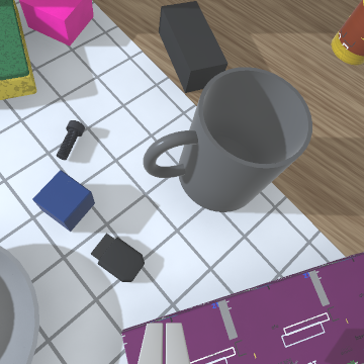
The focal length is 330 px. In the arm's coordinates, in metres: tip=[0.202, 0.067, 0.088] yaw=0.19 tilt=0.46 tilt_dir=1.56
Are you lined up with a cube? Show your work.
Cube: at (65, 200)
Where the gripper would land: (154, 336)
Offset right in the picture ≈ -0.069 m
Offset up in the picture ≈ 0.095 m
Picture right, in the arm's axes = (cos(yaw), sin(yaw)) = (cos(0.19), sin(0.19)) = (0.982, 0.189)
Picture up, in the arm's axes = (-sin(yaw), cos(yaw)) = (-0.189, 0.982)
Move = offset right * picture right + offset up * picture up = -0.069 * (0.982, 0.189) + 0.095 * (-0.189, 0.982) = (-0.086, 0.080) m
Goal = tip + move = (0.202, 0.067) + (-0.086, 0.080) = (0.116, 0.147) m
Length of the move = sqrt((-0.086)^2 + 0.080^2) = 0.117 m
Lined up (within 0.02 m)? 0.117 >= 0.02, so no
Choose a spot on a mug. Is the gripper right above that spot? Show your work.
Mug: at (246, 129)
Where the gripper would land: (154, 336)
Offset right in the picture ≈ 0.083 m
Offset up in the picture ≈ 0.170 m
Picture right, in the arm's axes = (cos(yaw), sin(yaw)) = (cos(0.19), sin(0.19)) = (0.982, 0.189)
Picture up, in the arm's axes = (-sin(yaw), cos(yaw)) = (-0.189, 0.982)
Move = offset right * picture right + offset up * picture up = 0.083 * (0.982, 0.189) + 0.170 * (-0.189, 0.982) = (0.049, 0.183) m
Goal = tip + move = (0.202, 0.067) + (0.049, 0.183) = (0.251, 0.250) m
Length of the move = sqrt(0.049^2 + 0.183^2) = 0.189 m
Lined up (within 0.02 m)? 0.189 >= 0.02, so no
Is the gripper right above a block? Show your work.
Block: at (190, 44)
Where the gripper would land: (154, 336)
Offset right in the picture ≈ 0.032 m
Offset up in the picture ≈ 0.262 m
Picture right, in the arm's axes = (cos(yaw), sin(yaw)) = (cos(0.19), sin(0.19)) = (0.982, 0.189)
Picture up, in the arm's axes = (-sin(yaw), cos(yaw)) = (-0.189, 0.982)
Move = offset right * picture right + offset up * picture up = 0.032 * (0.982, 0.189) + 0.262 * (-0.189, 0.982) = (-0.018, 0.263) m
Goal = tip + move = (0.202, 0.067) + (-0.018, 0.263) = (0.184, 0.330) m
Length of the move = sqrt((-0.018)^2 + 0.263^2) = 0.264 m
Lined up (within 0.02 m)? 0.264 >= 0.02, so no
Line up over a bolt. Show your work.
Bolt: at (69, 138)
Where the gripper would land: (154, 336)
Offset right in the picture ≈ -0.076 m
Offset up in the picture ≈ 0.159 m
Picture right, in the arm's axes = (cos(yaw), sin(yaw)) = (cos(0.19), sin(0.19)) = (0.982, 0.189)
Picture up, in the arm's axes = (-sin(yaw), cos(yaw)) = (-0.189, 0.982)
Move = offset right * picture right + offset up * picture up = -0.076 * (0.982, 0.189) + 0.159 * (-0.189, 0.982) = (-0.105, 0.142) m
Goal = tip + move = (0.202, 0.067) + (-0.105, 0.142) = (0.097, 0.209) m
Length of the move = sqrt((-0.105)^2 + 0.142^2) = 0.177 m
Lined up already (within 0.02 m)? 0.177 >= 0.02, so no
